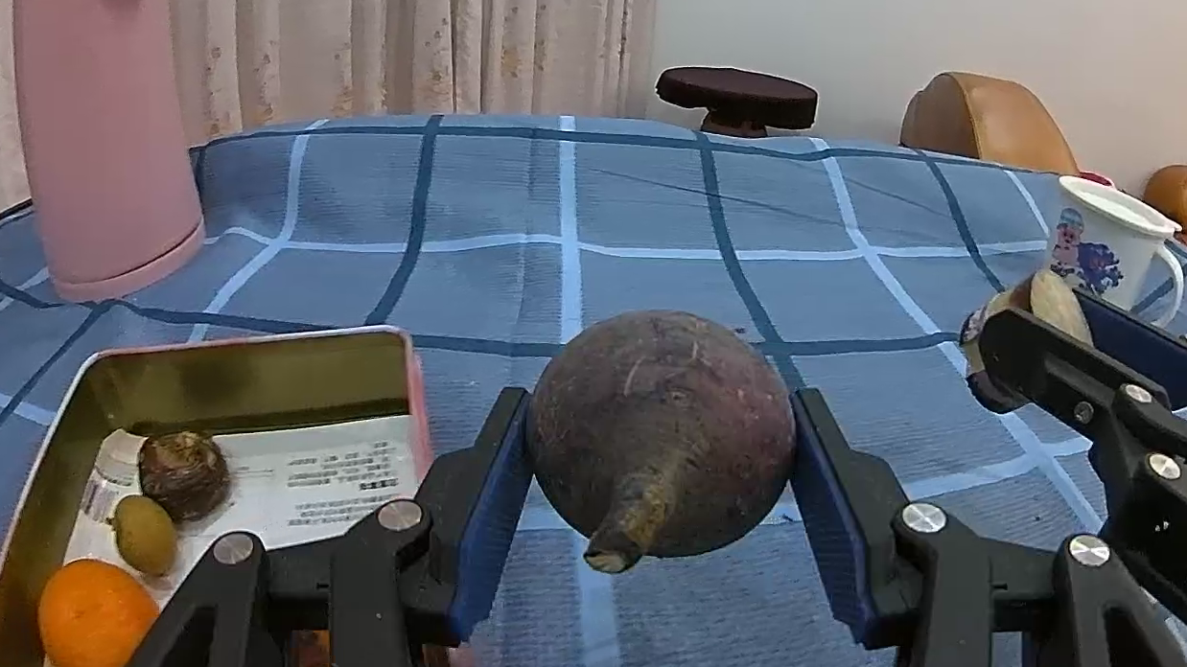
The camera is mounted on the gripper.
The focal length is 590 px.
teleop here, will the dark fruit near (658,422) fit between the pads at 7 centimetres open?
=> Yes
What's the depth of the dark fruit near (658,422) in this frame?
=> Approx. 8.9 centimetres
